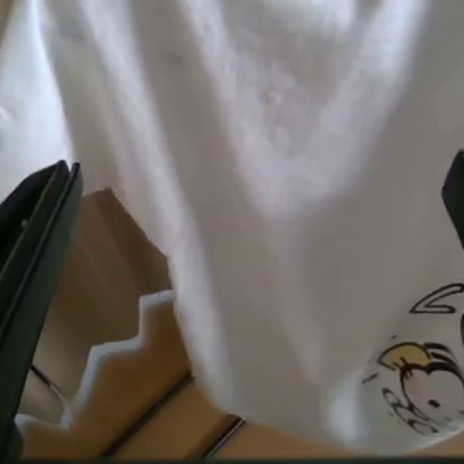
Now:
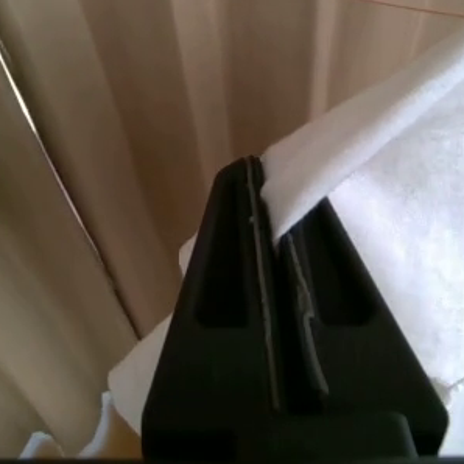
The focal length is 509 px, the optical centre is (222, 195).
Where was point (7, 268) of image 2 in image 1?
out of view
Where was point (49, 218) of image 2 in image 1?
out of view
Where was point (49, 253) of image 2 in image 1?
out of view
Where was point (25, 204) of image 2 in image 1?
out of view
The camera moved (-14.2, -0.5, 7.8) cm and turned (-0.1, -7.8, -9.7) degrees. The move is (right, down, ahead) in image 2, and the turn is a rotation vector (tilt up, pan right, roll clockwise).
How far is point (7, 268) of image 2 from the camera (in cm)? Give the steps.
Match in image 1: out of view, so can't triangulate
Depth: about 73.5 cm
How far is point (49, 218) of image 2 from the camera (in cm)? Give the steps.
Match in image 1: out of view, so can't triangulate
Depth: about 69.3 cm
